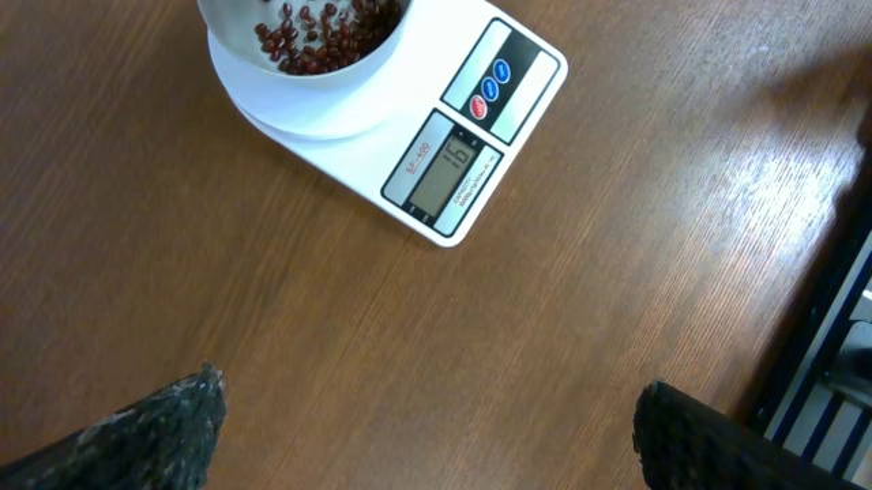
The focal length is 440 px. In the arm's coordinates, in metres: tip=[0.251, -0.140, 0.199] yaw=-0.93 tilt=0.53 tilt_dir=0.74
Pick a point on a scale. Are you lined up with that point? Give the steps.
Scale: at (416, 134)
Where the gripper would land: (451, 316)
Gap right in the picture ~ -0.023 m
Gap up in the picture ~ 0.120 m
Picture right, in the arm's axes = (cos(yaw), sin(yaw)) = (cos(-0.93), sin(-0.93)) = (0.598, -0.802)
Picture up, in the arm's axes = (-sin(yaw), cos(yaw)) = (0.802, 0.598)
Move = gap right * picture right + gap up * picture up = -0.023 * (0.598, -0.802) + 0.120 * (0.802, 0.598) = (0.082, 0.090) m
New position = tip + move = (0.251, -0.140) + (0.082, 0.090) = (0.333, -0.050) m
Distance to move = sqrt(0.082**2 + 0.090**2) = 0.122 m
Lined up (within 0.02 m)? 0.122 >= 0.02, so no
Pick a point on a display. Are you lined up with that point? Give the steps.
Display: at (455, 157)
Where the gripper would land: (451, 316)
Gap right in the picture ~ 0.003 m
Gap up in the picture ~ 0.105 m
Picture right, in the arm's axes = (cos(yaw), sin(yaw)) = (cos(-0.93), sin(-0.93)) = (0.598, -0.802)
Picture up, in the arm's axes = (-sin(yaw), cos(yaw)) = (0.802, 0.598)
Move = gap right * picture right + gap up * picture up = 0.003 * (0.598, -0.802) + 0.105 * (0.802, 0.598) = (0.086, 0.060) m
New position = tip + move = (0.251, -0.140) + (0.086, 0.060) = (0.337, -0.080) m
Distance to move = sqrt(0.086**2 + 0.060**2) = 0.105 m
Lined up (within 0.02 m)? 0.105 >= 0.02, so no
